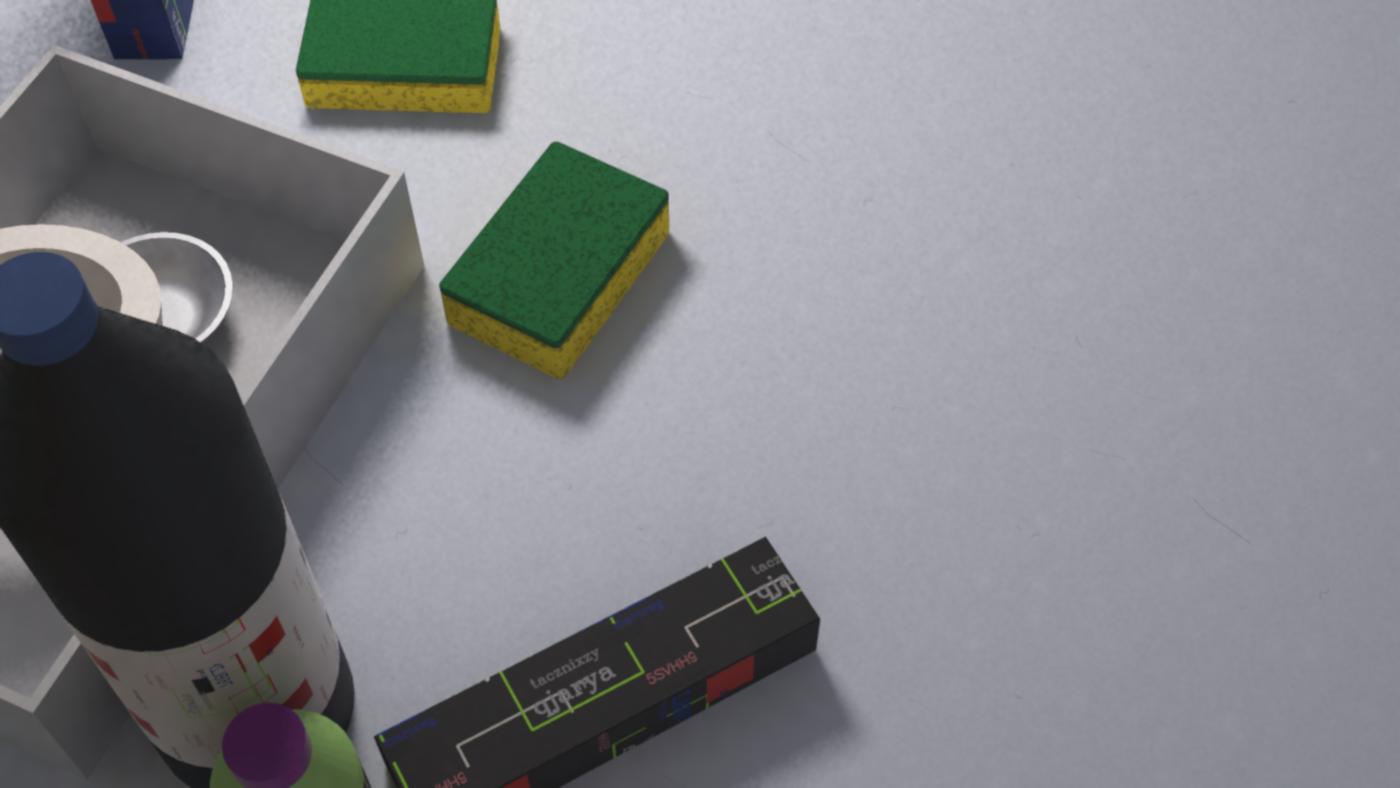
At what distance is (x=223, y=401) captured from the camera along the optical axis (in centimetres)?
58.3

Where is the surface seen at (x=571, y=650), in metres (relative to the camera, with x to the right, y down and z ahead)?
(-0.055, 0.109, 0.759)

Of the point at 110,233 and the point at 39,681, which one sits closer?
the point at 39,681

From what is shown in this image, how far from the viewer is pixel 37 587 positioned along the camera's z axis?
2.655 feet

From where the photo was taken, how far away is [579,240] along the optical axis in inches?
34.51

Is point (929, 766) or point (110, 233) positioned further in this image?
point (110, 233)

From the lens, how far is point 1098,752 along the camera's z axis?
0.771 meters

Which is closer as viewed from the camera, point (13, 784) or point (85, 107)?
point (13, 784)

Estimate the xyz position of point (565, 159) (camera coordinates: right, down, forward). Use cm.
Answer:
(-6.8, -11.9, 90.4)

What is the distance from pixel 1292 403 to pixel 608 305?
0.338 metres

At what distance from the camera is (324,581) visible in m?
0.815

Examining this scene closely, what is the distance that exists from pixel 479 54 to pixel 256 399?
25.7 centimetres

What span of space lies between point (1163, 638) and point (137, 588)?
0.450 metres

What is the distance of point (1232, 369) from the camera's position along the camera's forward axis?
2.879 feet

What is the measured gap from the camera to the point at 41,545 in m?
0.564

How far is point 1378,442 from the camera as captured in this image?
0.855 m

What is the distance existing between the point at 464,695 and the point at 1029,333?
33.8 centimetres

